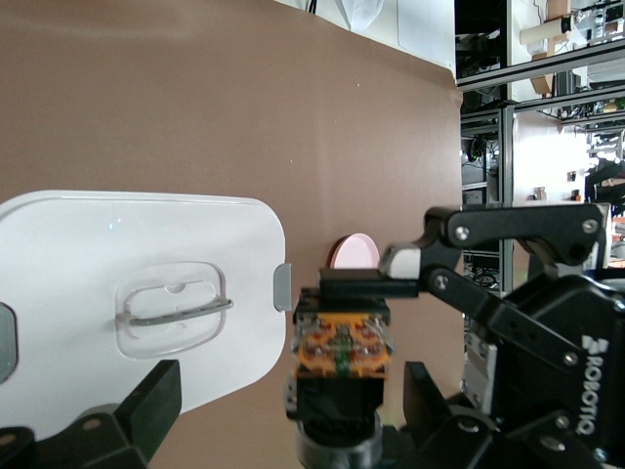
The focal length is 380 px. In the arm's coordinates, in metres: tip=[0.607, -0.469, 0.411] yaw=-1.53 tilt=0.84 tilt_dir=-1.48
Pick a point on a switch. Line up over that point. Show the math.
Switch: pixel (343, 353)
Spot straight below the gripper: (291, 381)
Gap right in the image ≈ 0.006 m
Gap up in the image ≈ 0.017 m
Image right, in the arm's axes = (cos(yaw), sin(yaw)) = (cos(-1.53), sin(-1.53)) = (0.041, -0.999)
Image up, in the arm's axes = (-sin(yaw), cos(yaw)) = (0.999, 0.041)
Move = gap right × image right + gap up × image up = 0.006 × (0.041, -0.999) + 0.017 × (0.999, 0.041) = (0.017, -0.005) m
Target = tip + move = (0.607, -0.469) + (0.017, -0.005) = (0.624, -0.474) m
Length of the move = √(0.017² + (-0.005)²) = 0.018 m
Lined up before the move (within 0.02 m)? 0.018 < 0.02, so yes
